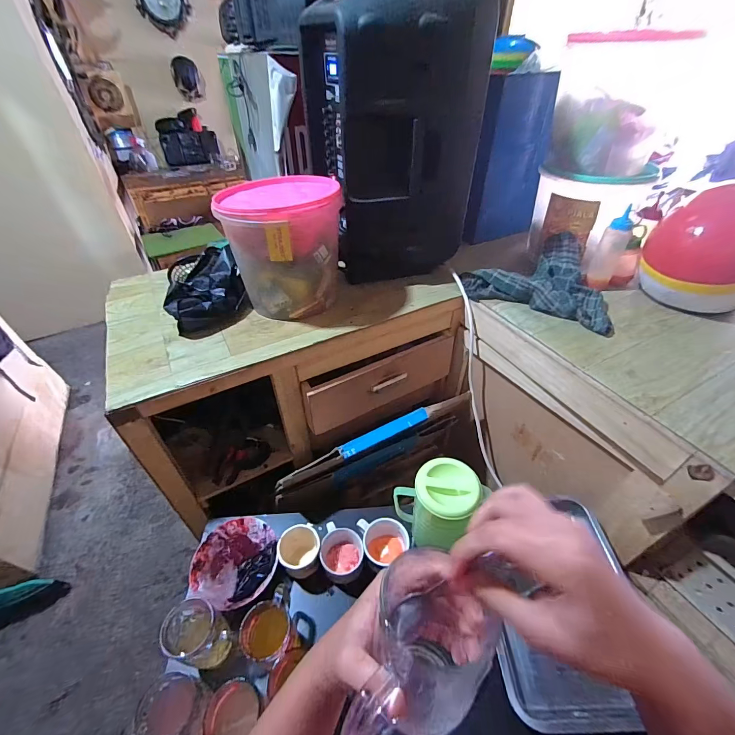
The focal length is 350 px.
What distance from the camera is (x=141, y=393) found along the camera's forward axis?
0.64 meters

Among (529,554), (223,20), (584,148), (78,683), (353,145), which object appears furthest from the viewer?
(223,20)

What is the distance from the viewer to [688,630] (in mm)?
646

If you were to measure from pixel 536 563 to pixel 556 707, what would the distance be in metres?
0.59

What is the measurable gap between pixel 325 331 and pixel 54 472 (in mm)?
1845

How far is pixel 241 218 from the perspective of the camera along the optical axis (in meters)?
0.66

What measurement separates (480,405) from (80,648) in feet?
5.30

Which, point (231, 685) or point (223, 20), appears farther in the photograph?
point (223, 20)

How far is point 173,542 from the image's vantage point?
1498mm

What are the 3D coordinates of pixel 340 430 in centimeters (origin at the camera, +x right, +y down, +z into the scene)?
(-7.7, 17.9, 99.6)

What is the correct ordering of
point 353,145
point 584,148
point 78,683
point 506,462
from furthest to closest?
point 78,683, point 506,462, point 584,148, point 353,145

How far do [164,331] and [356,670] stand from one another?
2.506ft

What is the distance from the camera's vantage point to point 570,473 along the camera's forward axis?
0.80 meters

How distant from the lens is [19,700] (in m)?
1.16

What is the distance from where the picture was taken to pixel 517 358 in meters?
0.80

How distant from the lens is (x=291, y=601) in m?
0.65

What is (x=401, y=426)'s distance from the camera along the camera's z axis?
85.2 cm

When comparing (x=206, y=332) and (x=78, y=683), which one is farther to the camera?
(x=78, y=683)

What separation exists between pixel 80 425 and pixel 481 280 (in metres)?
2.36

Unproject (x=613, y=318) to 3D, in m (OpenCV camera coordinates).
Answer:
(0.554, -0.110, 0.794)

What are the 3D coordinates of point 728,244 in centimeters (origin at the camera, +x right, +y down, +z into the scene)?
(78.7, -26.8, 76.9)

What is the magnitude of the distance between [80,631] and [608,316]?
1.96 m

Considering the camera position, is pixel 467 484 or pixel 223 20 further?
pixel 223 20
